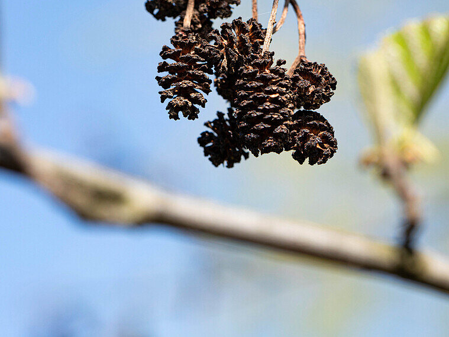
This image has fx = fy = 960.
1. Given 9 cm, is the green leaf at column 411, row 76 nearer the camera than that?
Nope
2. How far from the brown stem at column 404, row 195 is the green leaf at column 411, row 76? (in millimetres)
26 mm
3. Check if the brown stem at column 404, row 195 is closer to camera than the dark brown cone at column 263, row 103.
Nope
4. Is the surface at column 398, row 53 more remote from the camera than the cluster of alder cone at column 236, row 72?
Yep
